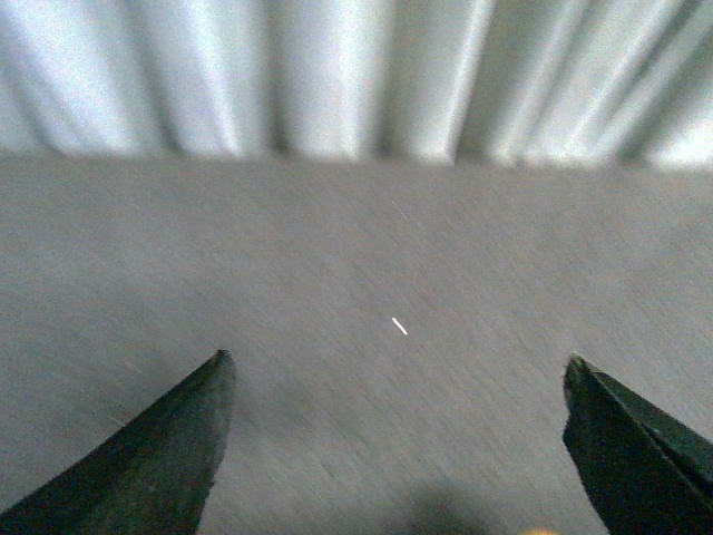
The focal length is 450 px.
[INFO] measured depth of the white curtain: 18.6 inches.
